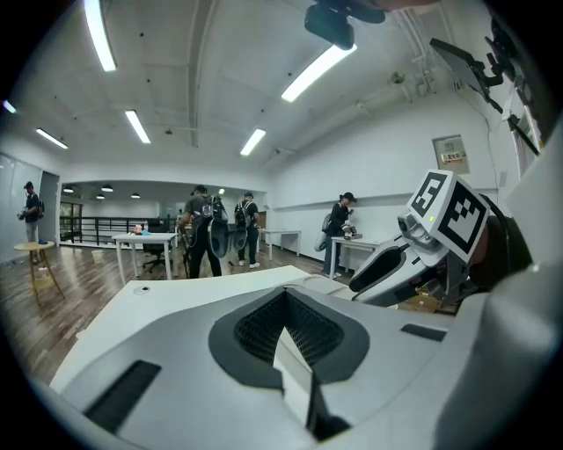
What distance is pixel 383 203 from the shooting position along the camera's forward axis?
194.6 centimetres

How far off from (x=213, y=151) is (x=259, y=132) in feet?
7.82

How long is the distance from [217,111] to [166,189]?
3.24 meters

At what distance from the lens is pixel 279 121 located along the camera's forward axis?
2682 mm

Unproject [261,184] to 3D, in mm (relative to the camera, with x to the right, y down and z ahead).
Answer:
(-844, -1457, 4851)

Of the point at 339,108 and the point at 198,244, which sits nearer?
the point at 198,244

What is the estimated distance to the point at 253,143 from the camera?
276.5cm

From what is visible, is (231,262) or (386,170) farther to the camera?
(231,262)

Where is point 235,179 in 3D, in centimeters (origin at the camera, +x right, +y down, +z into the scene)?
(-168.4, -148.8, 431.5)

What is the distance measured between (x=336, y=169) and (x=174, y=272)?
3699 millimetres

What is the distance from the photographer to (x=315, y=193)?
3.17m

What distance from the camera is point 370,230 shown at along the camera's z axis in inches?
84.64

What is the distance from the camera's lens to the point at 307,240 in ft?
11.54

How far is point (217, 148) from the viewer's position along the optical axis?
3817 millimetres

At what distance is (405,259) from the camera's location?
0.12 meters

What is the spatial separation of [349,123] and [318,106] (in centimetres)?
71.9

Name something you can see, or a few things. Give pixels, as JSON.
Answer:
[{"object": "wall notice", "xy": [451, 155]}]

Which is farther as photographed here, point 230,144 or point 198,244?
point 230,144
